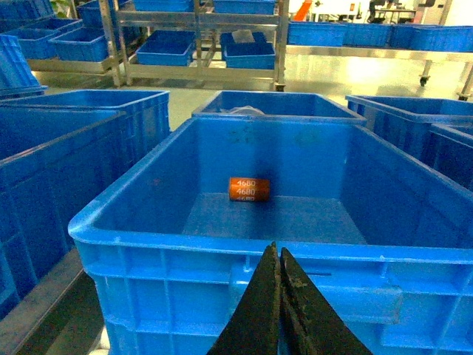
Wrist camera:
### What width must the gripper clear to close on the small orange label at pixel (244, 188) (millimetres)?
45 millimetres

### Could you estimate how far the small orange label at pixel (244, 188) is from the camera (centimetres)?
57.4 centimetres

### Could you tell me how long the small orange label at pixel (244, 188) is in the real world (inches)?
3.0 inches

